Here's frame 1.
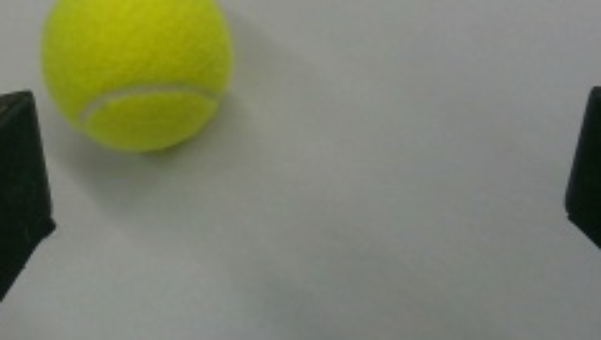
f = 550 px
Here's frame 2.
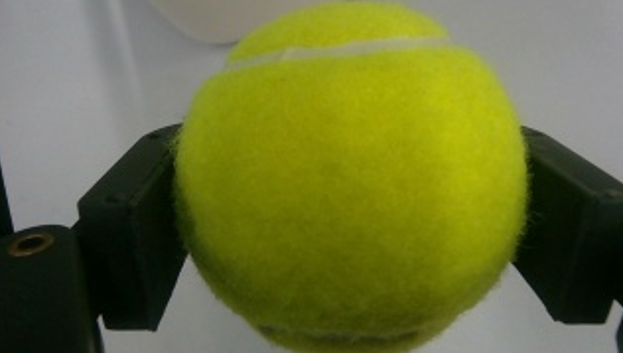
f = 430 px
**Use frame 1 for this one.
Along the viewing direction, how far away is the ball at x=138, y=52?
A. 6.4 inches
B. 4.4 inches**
A

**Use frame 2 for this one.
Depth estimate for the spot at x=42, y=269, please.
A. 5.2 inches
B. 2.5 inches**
B

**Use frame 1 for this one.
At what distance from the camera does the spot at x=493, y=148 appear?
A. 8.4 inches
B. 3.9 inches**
A

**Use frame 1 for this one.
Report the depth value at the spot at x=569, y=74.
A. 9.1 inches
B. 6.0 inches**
A

